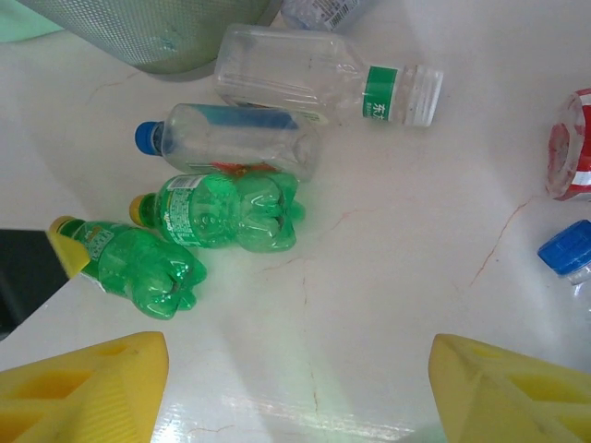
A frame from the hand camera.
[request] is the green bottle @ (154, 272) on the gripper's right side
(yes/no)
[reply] no
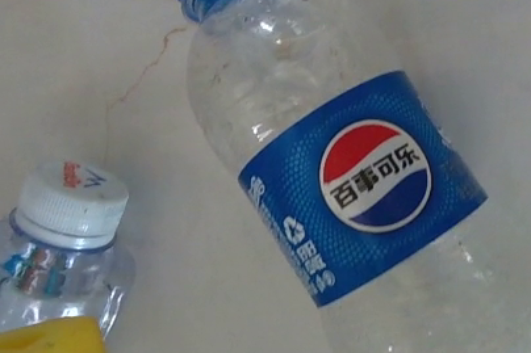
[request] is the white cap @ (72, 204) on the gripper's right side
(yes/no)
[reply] no
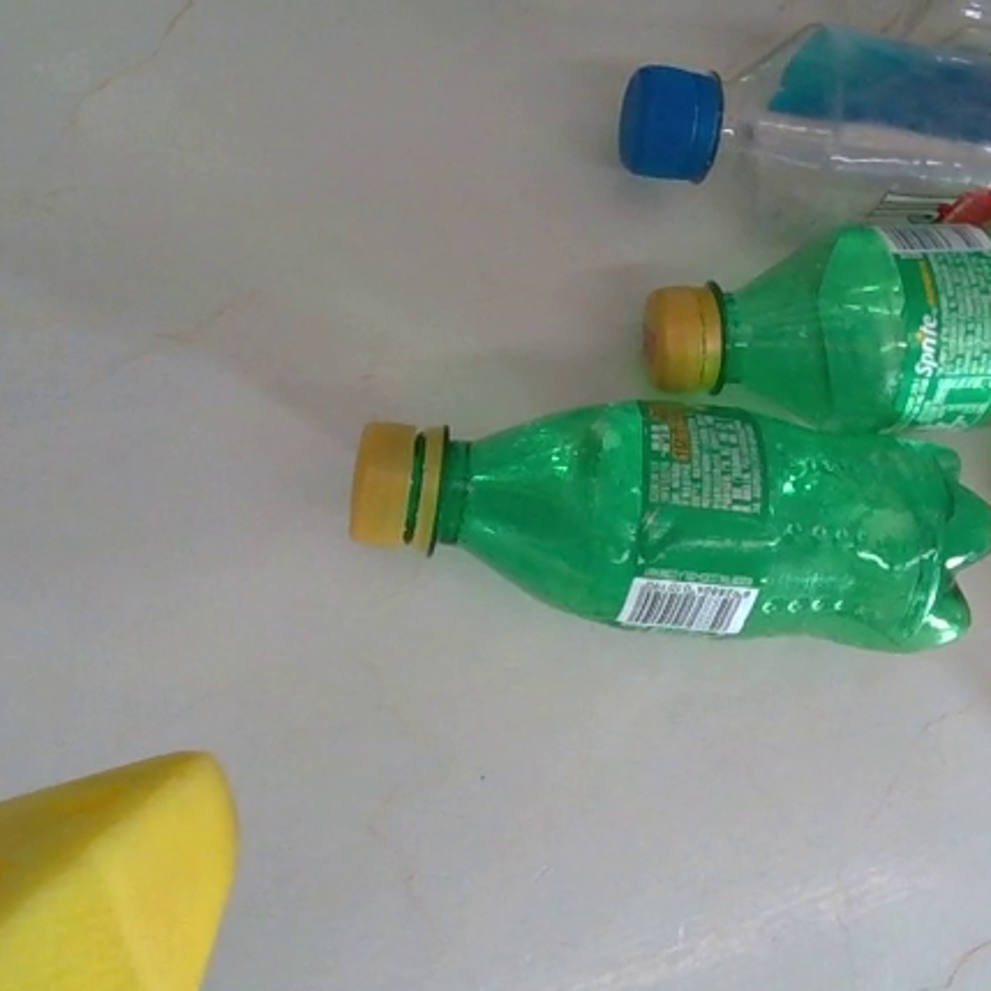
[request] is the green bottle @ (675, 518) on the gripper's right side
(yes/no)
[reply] yes
